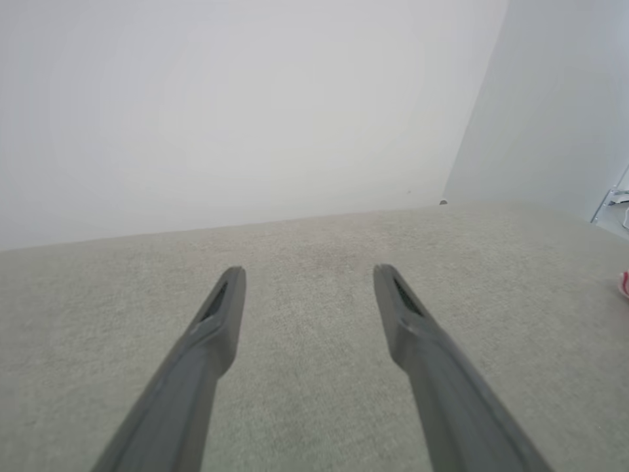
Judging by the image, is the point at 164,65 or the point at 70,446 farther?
the point at 164,65

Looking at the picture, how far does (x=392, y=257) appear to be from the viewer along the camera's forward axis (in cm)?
32.4

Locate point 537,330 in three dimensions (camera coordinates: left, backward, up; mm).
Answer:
(-176, -256, -74)

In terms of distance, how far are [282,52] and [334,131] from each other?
15.0 cm

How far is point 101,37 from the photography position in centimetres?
33.7

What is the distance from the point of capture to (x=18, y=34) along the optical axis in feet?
0.997

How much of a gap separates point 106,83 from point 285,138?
9.58 inches

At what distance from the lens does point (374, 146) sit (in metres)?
0.594

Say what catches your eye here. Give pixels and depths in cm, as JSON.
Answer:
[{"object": "plain white wall", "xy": [155, 118], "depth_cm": 40.7}, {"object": "counter", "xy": [318, 366], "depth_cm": 20.5}]

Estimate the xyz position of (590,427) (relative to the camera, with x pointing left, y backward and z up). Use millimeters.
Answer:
(-165, -191, -115)

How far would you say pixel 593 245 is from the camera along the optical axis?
40.9 centimetres

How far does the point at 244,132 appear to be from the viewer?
47.0 centimetres

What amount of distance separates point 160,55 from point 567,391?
1.635 ft

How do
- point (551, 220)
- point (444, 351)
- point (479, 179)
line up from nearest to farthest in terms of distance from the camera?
point (444, 351) < point (551, 220) < point (479, 179)

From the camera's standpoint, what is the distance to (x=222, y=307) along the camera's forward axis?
8.7 centimetres

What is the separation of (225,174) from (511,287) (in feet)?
1.291

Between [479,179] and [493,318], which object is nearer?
[493,318]

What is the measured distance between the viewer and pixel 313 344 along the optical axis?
0.219 m
